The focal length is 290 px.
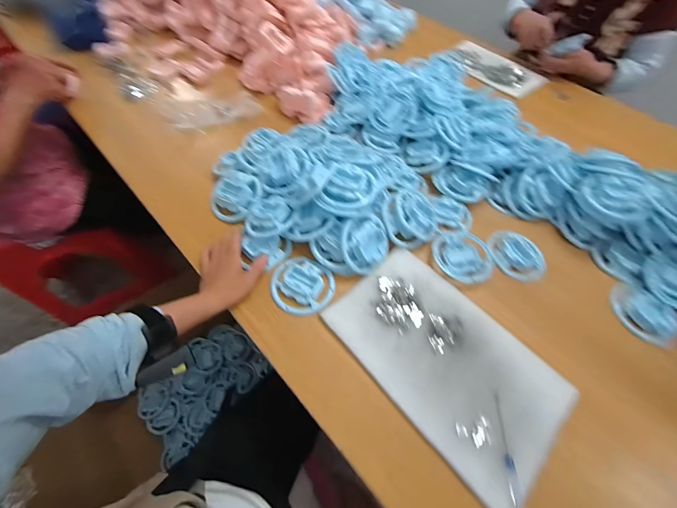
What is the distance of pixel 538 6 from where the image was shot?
99.3 cm

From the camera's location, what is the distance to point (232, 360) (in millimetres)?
998

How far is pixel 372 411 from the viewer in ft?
1.30

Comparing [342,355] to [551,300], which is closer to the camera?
[342,355]

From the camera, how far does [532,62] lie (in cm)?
104.5

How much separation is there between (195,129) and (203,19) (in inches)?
16.13

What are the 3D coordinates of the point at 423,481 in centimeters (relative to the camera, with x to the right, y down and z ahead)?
(10.4, 27.8, 35.7)

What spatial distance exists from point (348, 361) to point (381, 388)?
0.06 m

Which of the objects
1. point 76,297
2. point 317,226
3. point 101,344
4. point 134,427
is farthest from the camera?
point 76,297

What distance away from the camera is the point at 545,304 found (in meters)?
0.67

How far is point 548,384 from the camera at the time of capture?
1.343ft

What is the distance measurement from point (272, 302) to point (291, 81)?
0.60 metres

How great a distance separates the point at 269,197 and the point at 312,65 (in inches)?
17.22

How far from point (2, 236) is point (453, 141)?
1.10 meters

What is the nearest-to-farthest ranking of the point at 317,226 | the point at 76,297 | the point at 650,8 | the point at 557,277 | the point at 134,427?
the point at 317,226 < the point at 557,277 < the point at 650,8 < the point at 134,427 < the point at 76,297

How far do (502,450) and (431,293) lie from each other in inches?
8.82

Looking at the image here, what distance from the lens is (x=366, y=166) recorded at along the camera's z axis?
53.3 cm

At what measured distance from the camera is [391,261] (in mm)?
514

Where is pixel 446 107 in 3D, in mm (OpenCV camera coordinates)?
(244, -331, 657)

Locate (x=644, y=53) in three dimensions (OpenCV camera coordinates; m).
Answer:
(0.931, -0.610, 0.885)

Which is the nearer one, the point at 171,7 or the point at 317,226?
the point at 317,226

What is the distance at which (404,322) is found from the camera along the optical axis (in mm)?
450

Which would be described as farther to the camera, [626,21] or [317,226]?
[626,21]
